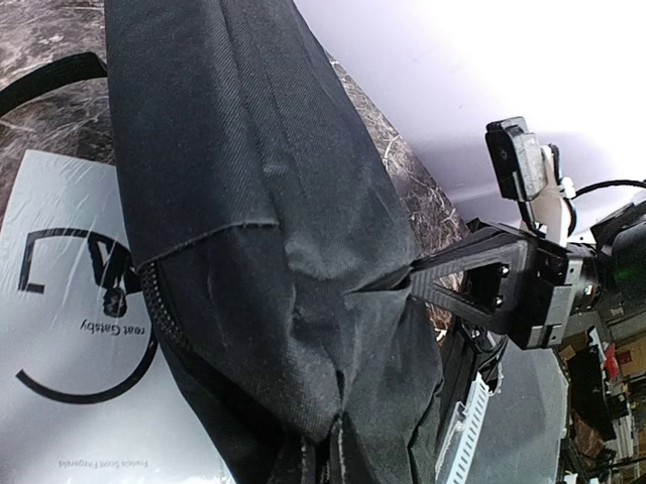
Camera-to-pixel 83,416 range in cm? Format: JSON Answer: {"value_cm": 14}
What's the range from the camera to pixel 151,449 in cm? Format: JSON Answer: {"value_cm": 15}
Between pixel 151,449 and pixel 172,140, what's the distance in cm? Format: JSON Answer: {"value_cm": 16}
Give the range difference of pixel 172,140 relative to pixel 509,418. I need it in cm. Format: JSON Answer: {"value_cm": -34}
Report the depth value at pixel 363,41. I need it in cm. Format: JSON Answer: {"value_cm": 59}
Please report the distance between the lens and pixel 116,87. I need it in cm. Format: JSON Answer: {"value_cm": 10}
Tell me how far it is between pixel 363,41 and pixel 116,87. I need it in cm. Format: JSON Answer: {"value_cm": 61}
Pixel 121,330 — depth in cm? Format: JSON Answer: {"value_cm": 17}
